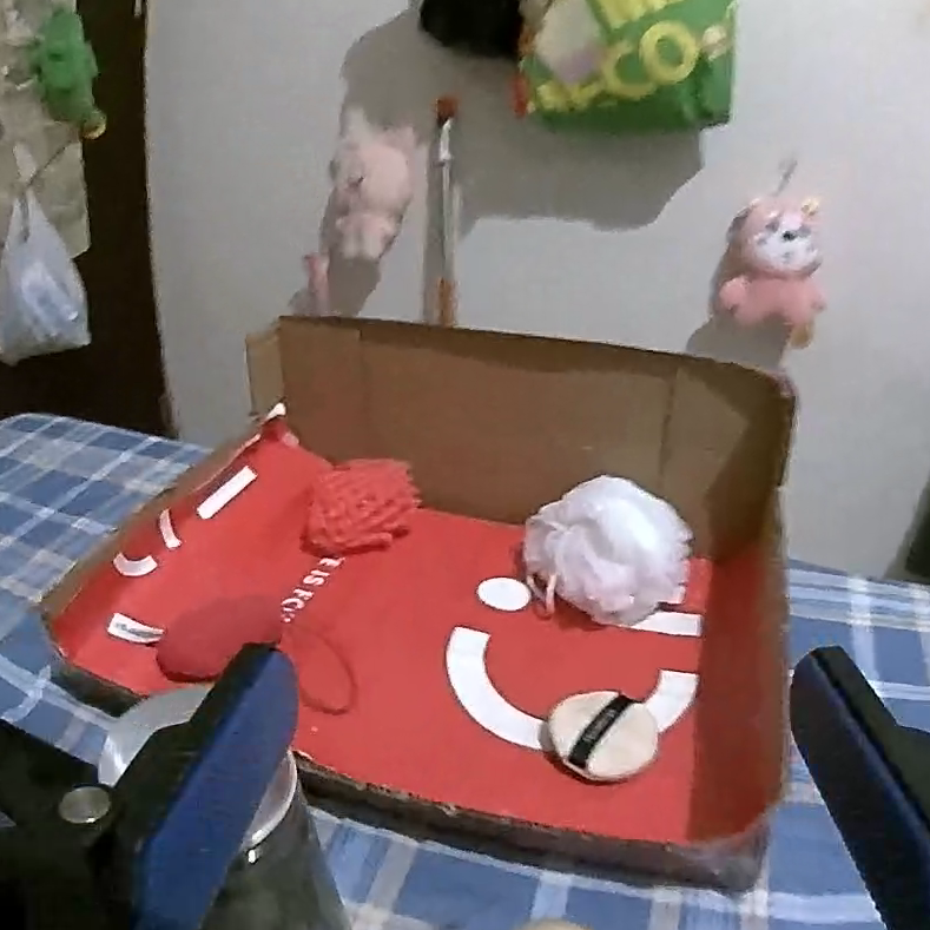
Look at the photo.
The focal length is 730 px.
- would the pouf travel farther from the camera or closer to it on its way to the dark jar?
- closer
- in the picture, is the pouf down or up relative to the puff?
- up
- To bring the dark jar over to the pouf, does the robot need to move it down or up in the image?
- up
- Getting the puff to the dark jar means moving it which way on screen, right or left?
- left
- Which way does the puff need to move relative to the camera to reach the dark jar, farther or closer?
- closer
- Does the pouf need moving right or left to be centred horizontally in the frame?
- left
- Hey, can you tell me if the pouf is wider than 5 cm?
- yes
